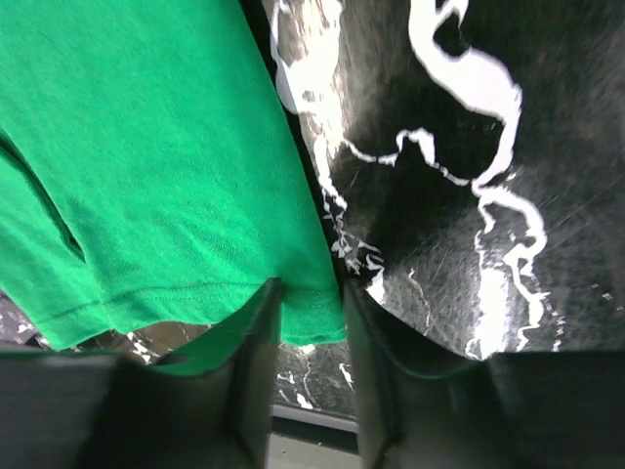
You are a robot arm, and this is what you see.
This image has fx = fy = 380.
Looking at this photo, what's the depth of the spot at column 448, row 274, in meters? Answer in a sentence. The spot at column 448, row 274 sits 0.131m from the camera.
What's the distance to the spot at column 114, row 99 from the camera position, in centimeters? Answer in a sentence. The depth of the spot at column 114, row 99 is 12.8cm.
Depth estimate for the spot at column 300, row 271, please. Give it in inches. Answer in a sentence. In this image, the depth of the spot at column 300, row 271 is roughly 5.7in.
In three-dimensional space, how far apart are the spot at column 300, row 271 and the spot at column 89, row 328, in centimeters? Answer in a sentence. The distance from the spot at column 300, row 271 to the spot at column 89, row 328 is 15.5cm.
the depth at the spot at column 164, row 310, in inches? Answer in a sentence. Seen from the camera, the spot at column 164, row 310 lies at a depth of 7.4in.
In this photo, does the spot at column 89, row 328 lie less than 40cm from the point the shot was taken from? yes
